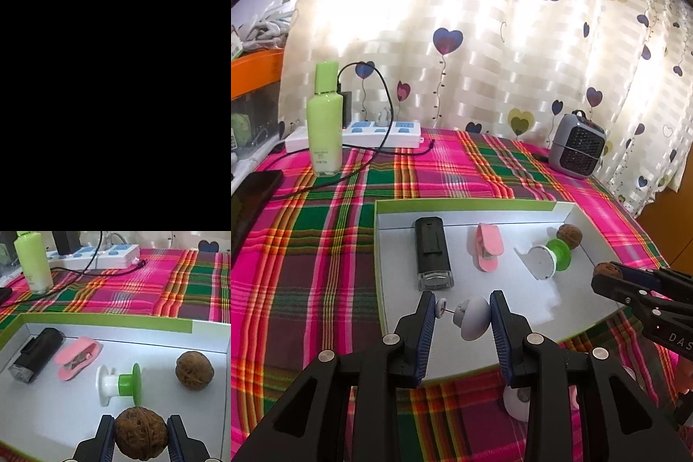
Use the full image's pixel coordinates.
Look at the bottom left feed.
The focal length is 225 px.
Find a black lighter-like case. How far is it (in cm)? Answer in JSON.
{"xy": [36, 358], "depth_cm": 21.1}
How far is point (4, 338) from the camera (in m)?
0.225
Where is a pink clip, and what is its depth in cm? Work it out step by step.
Location: (76, 358)
Edge pixels: (67, 346), (85, 367)
Size in pixels = sqrt((85 - 67)**2 + (367 - 346)**2) = 28 px
True size ~ 2.7 cm
Distance = focal length * true size / size in pixels = 225 * 2.7 / 28 = 21.7 cm
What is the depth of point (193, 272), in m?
0.343
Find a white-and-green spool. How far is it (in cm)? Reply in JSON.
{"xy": [120, 385], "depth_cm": 16.5}
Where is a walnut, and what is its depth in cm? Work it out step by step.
Location: (194, 371)
Edge pixels: (181, 354), (206, 386)
Size in pixels = sqrt((206 - 181)**2 + (386 - 354)**2) = 41 px
True size ~ 3.2 cm
Distance = focal length * true size / size in pixels = 225 * 3.2 / 41 = 17.6 cm
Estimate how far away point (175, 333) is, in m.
0.205
